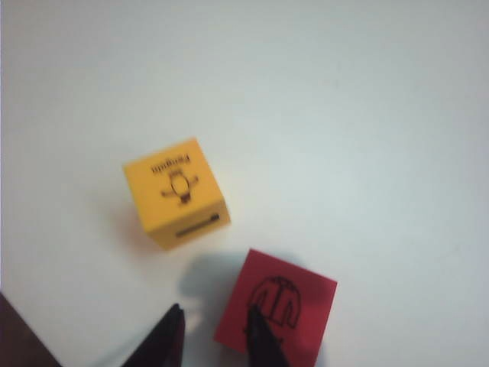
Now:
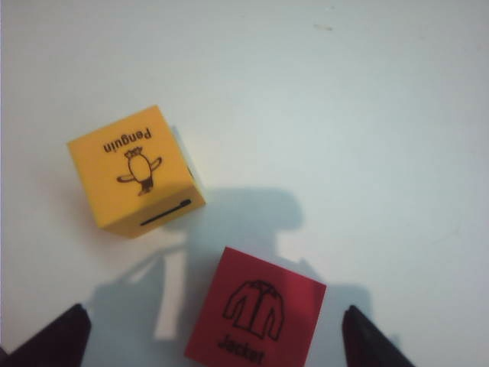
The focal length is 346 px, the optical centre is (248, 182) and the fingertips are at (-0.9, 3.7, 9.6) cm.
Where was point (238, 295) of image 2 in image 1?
[260, 289]
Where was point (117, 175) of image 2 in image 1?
[161, 190]
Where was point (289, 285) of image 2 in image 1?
[305, 281]
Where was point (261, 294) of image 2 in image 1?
[280, 288]
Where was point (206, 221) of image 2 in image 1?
[231, 235]
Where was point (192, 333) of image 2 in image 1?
[221, 320]
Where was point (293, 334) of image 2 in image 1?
[309, 323]
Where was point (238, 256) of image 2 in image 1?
[260, 256]
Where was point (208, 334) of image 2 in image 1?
[234, 321]
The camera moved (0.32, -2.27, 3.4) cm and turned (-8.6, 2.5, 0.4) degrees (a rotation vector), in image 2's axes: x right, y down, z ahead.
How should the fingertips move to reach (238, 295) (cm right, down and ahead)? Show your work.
Same point in image 1: (260, 289)
Lens distortion: small
With the camera's turn undone = (260, 289) rotated by (8.6, -2.5, -0.4) degrees = (245, 234)
Parallax in y = 234 − 295 = -61 px
Pixels from centre = 234 − 182 = 52 px
Depth = (focal length × move down − pixels from centre × move ahead) / parallax = (346 × (-2.27) − 52 × 3.4) / (-61) = (-785.42 − 176.8) / (-61) = -962.22 / (-61) = 15.8 cm
Right of the camera = (x − centre x) × depth / focal length = (238 − 248) × 15.8 / 346 = -0.5 cm
Down from the camera = (y − centre y) × depth / focal length = (295 − 182) × 15.8 / 346 = 5.2 cm
From the fingertips = (right, down, depth) − fingertips = (-0.5, 5.2, 15.8) − (-0.9, 3.7, 9.6) = (0.4, 1.5, 6.2) cm
Between the fingers? no
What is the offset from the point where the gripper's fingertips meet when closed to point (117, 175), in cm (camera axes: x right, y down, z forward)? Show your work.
Same point in image 1: (161, 190)
Lens distortion: small
With the camera's turn undone = (161, 190) rotated by (8.6, -2.5, -0.4) degrees = (144, 138)
Parallax in y = 138 − 175 = -37 px
Pixels from centre = 138 − 182 = -44 px
Depth = (focal length × move down − pixels from centre × move ahead) / parallax = (346 × (-2.27) − (-44) × 3.4) / (-37) = (-785.42 − (-149.6)) / (-37) = -635.82 / (-37) = 17.2 cm
Right of the camera = (x − centre x) × depth / focal length = (117 − 248) × 17.2 / 346 = -6.5 cm
Down from the camera = (y − centre y) × depth / focal length = (175 − 182) × 17.2 / 346 = -0.3 cm
From the fingertips = (right, down, depth) − fingertips = (-6.5, -0.3, 17.2) − (-0.9, 3.7, 9.6) = (-5.6, -4.0, 7.6) cm
Between the fingers? no
